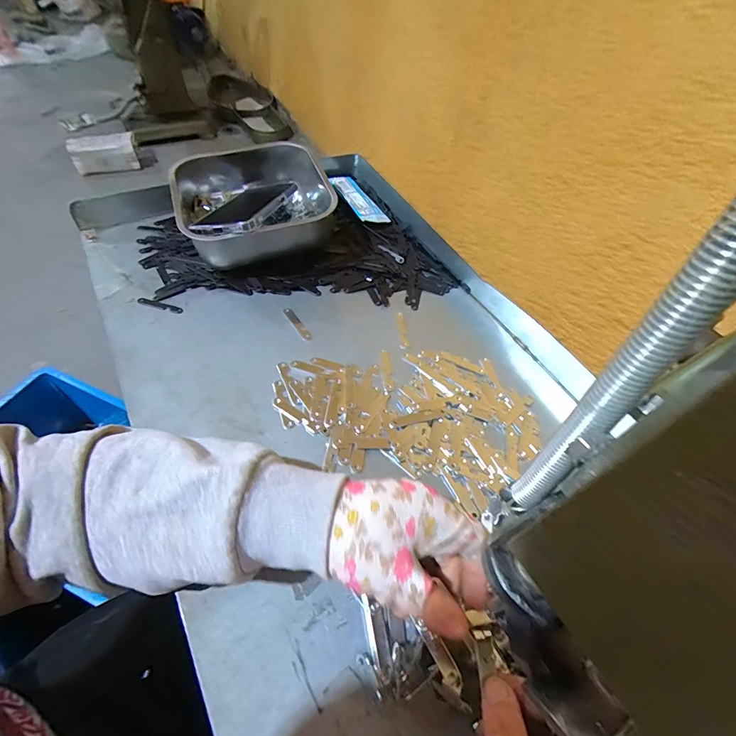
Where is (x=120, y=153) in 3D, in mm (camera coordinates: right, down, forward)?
(-1168, -1014, 1911)

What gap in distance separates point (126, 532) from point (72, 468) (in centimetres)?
5.6

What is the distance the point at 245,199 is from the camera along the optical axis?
21.83 inches

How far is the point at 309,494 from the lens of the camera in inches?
9.59

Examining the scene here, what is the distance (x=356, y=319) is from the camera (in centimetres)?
45.8

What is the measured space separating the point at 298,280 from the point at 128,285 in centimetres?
19.0

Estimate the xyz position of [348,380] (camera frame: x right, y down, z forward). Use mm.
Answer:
(-20, 12, 405)

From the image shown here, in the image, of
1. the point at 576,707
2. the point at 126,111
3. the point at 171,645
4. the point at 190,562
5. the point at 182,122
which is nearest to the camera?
the point at 576,707

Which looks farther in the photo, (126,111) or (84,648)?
(126,111)

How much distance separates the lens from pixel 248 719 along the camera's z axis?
24.5cm

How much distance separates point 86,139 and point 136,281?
1974 millimetres

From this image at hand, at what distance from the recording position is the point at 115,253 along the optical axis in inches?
19.57

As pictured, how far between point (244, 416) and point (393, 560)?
199 millimetres

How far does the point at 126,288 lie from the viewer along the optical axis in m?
0.457

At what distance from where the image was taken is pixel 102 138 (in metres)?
1.842

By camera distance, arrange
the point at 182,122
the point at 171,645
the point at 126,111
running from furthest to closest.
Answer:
the point at 182,122 → the point at 126,111 → the point at 171,645

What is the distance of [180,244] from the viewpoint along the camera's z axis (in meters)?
0.507

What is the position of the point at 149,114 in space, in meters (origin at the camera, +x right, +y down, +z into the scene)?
(-1.114, -1.292, 2.066)

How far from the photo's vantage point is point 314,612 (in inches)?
11.16

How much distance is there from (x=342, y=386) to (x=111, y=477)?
0.673 feet

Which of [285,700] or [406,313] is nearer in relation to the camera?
[285,700]

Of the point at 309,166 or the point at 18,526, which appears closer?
the point at 18,526
